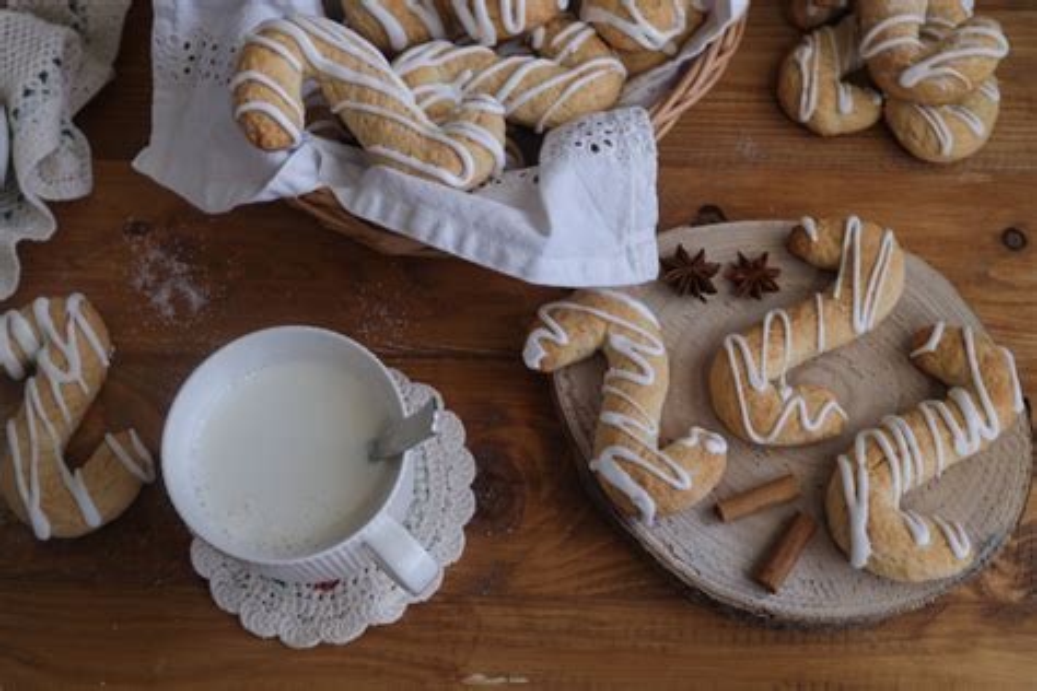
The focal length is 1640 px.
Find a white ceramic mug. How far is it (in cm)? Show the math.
Position in the image: (346, 545)
Endpoints: (208, 359), (421, 591)
Size in pixels = √((421 - 208)² + (591 - 359)²) = 315 px
True size ≈ 15.1 cm
Distance from the camera = focal length · true size / size in pixels = 1640 · 15.1 / 315 = 78.6 cm
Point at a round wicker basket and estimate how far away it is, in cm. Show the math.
Position in the image: (661, 123)
Endpoints: (342, 232), (740, 40)
Size in pixels = √((740 - 342)² + (232 - 40)²) = 442 px
True size ≈ 23.9 cm
Distance from the camera = focal length · true size / size in pixels = 1640 · 23.9 / 442 = 88.7 cm
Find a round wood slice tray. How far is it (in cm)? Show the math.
Position in the image: (751, 466)
Endpoints: (633, 291), (979, 567)
Size in pixels = √((979 - 633)² + (567 - 291)²) = 443 px
True size ≈ 23.5 cm
Distance from the camera = focal length · true size / size in pixels = 1640 · 23.5 / 443 = 87.0 cm
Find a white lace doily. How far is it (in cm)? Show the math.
Position in the image: (368, 582)
Endpoints: (248, 630), (473, 469)
Size in pixels = √((473 - 248)² + (630 - 469)²) = 277 px
True size ≈ 14.3 cm
Distance from the camera = focal length · true size / size in pixels = 1640 · 14.3 / 277 = 84.7 cm
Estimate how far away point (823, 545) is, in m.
0.853
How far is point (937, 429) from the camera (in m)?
0.855
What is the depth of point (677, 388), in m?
0.884
